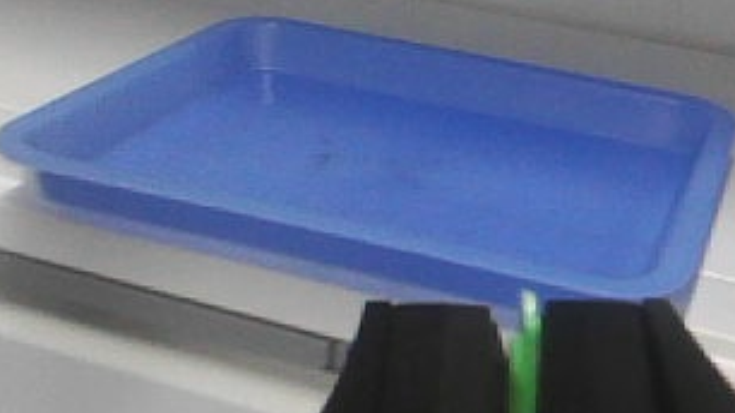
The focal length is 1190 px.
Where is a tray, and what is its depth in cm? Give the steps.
Location: (459, 174)
Endpoints: (63, 97), (709, 223)
Size in the image = sqrt((709 - 63)**2 + (223 - 97)**2) = 658 px
Actual size ~ 32.2 cm
Distance from the camera = focal length * actual size / size in the image = 1190 * 32.2 / 658 = 58.2 cm
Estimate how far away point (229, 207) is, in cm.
49.2
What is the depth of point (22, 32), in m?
0.775
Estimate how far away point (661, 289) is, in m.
0.461
